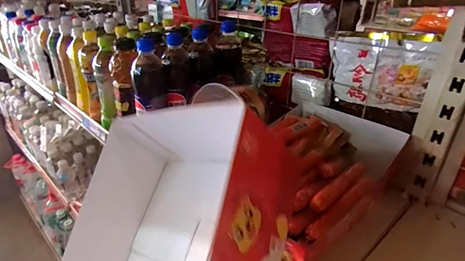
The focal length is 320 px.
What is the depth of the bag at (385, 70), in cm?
52.8
